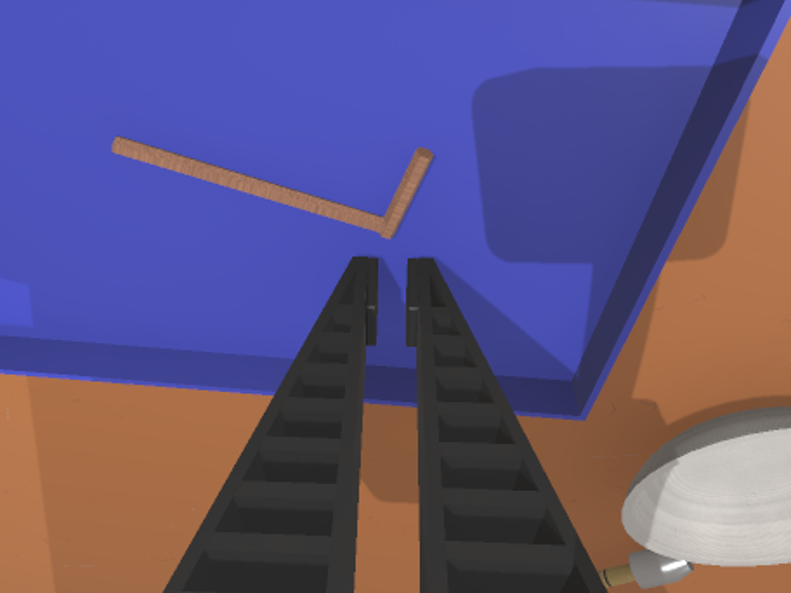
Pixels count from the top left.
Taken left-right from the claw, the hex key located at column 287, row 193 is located 24 mm to the left.
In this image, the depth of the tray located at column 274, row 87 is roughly 122 mm.
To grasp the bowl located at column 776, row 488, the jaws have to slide right.
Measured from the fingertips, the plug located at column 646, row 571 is 189 mm away.
